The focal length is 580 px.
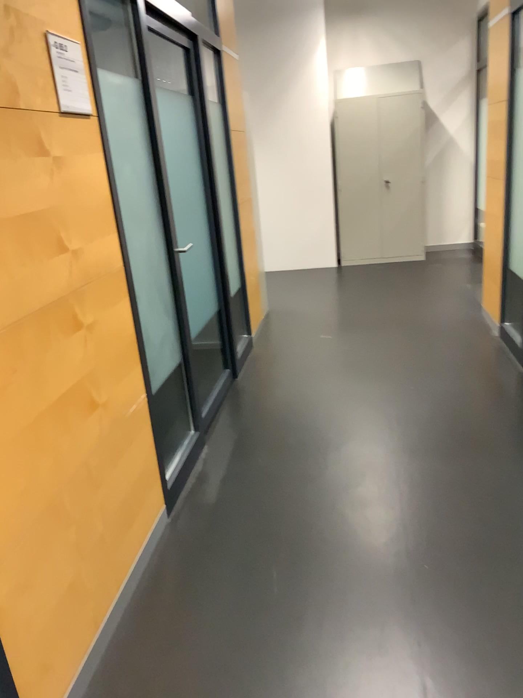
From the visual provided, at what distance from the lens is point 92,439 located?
5.87ft

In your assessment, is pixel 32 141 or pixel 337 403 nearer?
pixel 32 141

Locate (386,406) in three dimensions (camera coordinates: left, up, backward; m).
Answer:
(-0.71, -0.36, -3.24)

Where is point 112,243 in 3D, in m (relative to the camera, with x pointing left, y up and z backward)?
(0.52, 0.34, -2.01)

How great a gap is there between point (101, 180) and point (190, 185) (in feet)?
5.24

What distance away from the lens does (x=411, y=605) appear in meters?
1.84

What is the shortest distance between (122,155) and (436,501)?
184cm

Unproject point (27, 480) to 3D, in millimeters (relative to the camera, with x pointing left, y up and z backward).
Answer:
(576, -342, -1428)

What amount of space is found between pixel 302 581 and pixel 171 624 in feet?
1.51

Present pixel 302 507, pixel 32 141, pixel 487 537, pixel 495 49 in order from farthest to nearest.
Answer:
pixel 495 49
pixel 302 507
pixel 487 537
pixel 32 141

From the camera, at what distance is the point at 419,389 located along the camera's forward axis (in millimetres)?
3412

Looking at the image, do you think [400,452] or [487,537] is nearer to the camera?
[487,537]

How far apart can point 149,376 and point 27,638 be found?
3.51 ft

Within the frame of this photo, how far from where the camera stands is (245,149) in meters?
4.42

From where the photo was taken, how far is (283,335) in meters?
4.62

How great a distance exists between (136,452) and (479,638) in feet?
4.21

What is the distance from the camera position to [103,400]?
1.88 meters

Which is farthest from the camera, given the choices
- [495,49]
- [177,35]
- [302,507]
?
[495,49]

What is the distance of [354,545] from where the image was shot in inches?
84.8

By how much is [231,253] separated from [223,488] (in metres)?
2.02

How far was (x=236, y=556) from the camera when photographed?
2.16 meters

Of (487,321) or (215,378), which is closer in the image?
(215,378)

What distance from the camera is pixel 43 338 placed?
5.01 feet
